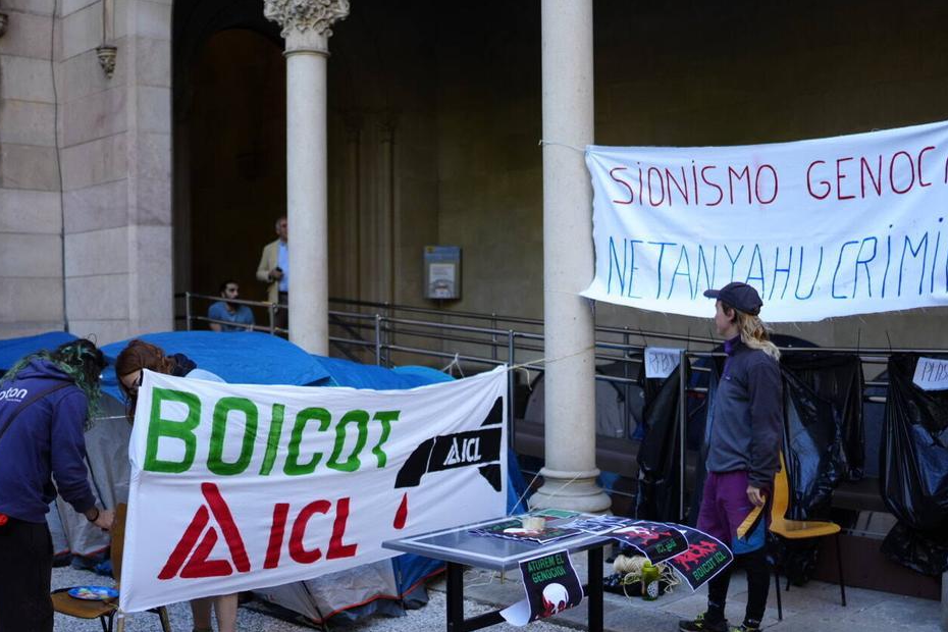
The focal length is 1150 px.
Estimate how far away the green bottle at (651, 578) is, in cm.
743.0
